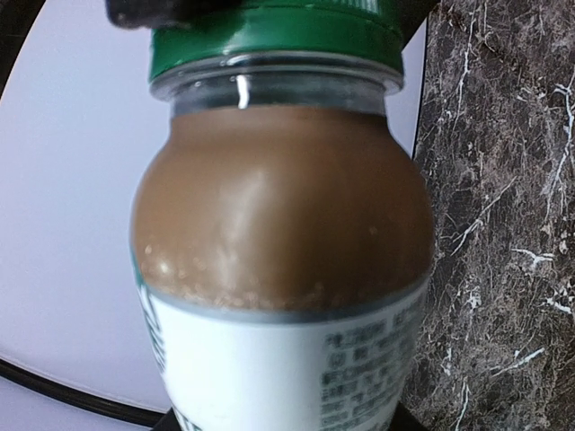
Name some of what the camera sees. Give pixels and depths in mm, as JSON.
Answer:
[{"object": "cap", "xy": [278, 35], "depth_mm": 42}, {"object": "bottle", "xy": [286, 235], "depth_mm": 43}]

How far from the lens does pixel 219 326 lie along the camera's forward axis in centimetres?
4.4

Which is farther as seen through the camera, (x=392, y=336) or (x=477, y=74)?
(x=477, y=74)

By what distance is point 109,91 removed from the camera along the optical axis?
1.691 feet

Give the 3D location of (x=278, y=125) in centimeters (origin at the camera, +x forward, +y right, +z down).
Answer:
(4.5, 0.0, -1.4)

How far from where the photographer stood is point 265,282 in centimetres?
4.3

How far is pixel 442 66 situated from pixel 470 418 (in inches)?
26.54

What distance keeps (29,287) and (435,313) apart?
789 millimetres

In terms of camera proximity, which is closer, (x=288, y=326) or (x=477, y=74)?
(x=288, y=326)

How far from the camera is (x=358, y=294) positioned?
0.045 m

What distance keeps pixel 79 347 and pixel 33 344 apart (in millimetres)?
124

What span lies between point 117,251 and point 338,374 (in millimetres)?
587

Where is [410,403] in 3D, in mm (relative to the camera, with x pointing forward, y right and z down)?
(429, 223, 321)

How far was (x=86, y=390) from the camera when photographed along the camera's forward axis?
51.6cm

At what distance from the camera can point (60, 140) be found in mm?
496

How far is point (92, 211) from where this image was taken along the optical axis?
52.1cm

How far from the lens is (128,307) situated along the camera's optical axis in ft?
1.779

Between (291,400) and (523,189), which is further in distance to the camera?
(523,189)
